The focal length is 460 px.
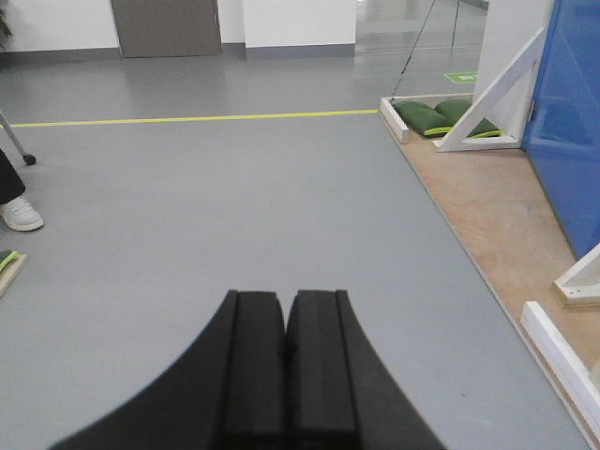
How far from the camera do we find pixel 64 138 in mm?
2628

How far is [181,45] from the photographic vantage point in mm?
4214

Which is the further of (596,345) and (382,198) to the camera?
(382,198)

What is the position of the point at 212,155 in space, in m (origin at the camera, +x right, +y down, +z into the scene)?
(-0.387, -0.248, 2.352)

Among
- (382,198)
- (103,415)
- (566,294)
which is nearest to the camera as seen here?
(103,415)

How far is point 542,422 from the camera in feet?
3.359

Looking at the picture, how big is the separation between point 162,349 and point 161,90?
97.96 inches

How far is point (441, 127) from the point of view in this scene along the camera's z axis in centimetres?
237.9

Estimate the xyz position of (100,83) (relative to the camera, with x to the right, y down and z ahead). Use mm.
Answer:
(-1436, -918, 3562)

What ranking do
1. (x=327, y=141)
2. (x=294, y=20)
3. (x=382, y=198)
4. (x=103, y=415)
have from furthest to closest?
(x=294, y=20)
(x=327, y=141)
(x=382, y=198)
(x=103, y=415)

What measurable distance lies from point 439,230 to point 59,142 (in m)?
2.063

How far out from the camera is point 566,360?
105.8cm

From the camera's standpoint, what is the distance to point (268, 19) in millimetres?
3889

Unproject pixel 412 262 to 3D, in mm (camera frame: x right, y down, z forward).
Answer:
(409, 196, 1535)

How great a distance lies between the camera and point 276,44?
156.97 inches

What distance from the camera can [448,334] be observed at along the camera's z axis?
4.125ft

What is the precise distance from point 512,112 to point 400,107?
0.589 metres

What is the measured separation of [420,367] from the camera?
3.835 feet

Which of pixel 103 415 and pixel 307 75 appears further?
pixel 307 75

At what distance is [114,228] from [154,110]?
4.586ft

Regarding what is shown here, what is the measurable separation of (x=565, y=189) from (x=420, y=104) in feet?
3.703

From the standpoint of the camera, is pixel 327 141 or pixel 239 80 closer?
pixel 327 141

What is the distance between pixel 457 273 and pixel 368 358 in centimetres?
147.0
